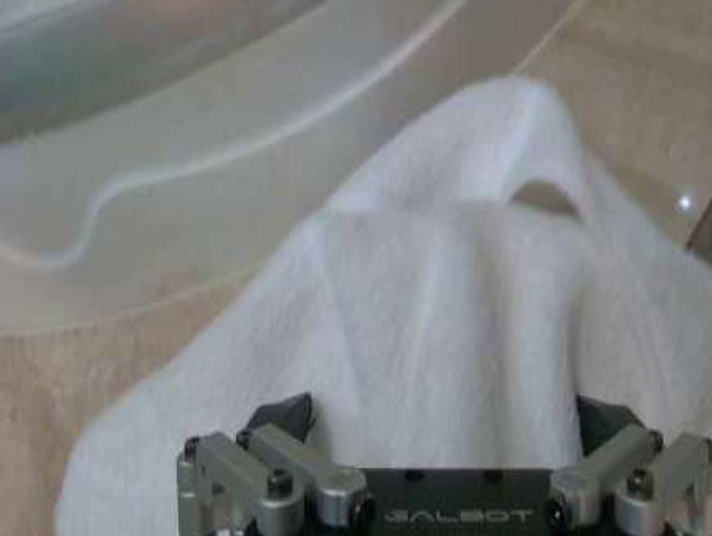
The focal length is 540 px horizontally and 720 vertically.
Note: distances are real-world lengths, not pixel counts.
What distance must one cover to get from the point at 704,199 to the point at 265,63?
38.0 cm

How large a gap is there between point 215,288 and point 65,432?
6.09 inches

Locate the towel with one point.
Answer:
(443, 291)

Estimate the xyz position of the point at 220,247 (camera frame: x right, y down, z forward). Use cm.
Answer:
(-12.6, -1.6, 52.5)

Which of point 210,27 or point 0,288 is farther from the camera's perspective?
point 0,288

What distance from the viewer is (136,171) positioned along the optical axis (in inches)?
18.99

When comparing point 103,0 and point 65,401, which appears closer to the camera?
point 103,0

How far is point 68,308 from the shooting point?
22.06 inches

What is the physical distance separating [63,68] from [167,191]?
105mm

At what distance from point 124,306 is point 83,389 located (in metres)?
0.067

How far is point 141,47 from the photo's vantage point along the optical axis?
1.431ft

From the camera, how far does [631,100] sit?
1.670 ft

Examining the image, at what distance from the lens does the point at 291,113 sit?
48.2 cm

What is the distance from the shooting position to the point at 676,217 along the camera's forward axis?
0.413m

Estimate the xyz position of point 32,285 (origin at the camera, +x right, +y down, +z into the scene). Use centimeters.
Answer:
(-30.9, 1.1, 55.2)

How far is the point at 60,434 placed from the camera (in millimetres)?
503

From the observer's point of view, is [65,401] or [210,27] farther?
[65,401]

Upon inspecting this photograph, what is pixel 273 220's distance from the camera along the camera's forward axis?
0.520 meters
